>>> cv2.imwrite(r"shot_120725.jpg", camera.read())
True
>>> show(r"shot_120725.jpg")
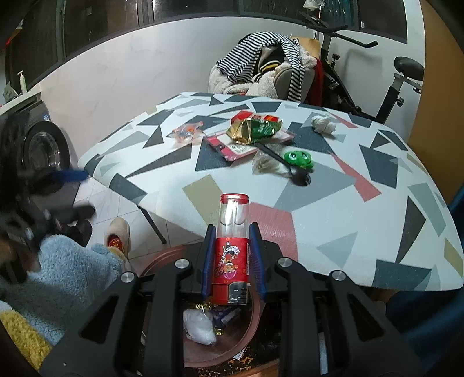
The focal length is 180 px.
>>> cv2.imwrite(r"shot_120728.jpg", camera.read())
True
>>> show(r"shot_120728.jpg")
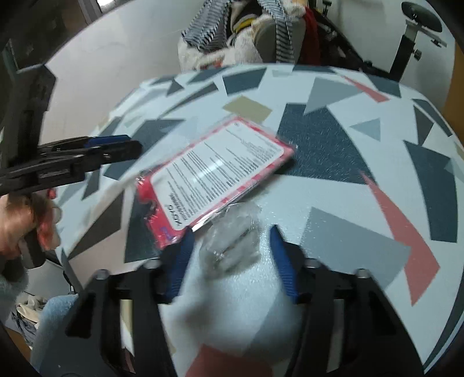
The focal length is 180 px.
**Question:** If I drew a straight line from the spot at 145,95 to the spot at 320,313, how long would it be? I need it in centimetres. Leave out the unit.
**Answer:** 57.5

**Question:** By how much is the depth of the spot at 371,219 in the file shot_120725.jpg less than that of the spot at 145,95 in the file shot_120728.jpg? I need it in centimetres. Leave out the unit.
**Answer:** 24.5

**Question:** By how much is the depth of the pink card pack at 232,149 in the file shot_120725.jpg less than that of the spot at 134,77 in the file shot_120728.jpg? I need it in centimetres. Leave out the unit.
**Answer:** 49.9

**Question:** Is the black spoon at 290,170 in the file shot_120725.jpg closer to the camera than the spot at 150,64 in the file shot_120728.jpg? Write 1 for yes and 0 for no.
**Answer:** 1

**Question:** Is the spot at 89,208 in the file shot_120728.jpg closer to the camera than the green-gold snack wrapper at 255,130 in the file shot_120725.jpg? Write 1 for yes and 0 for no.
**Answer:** 1

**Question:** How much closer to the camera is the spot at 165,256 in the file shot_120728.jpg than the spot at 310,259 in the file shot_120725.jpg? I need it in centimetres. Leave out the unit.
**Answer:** 8.3

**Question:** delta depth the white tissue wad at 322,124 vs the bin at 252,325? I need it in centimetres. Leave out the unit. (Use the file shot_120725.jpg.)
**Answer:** 11.7

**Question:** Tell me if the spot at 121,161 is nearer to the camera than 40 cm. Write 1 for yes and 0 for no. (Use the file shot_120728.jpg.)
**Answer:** 1

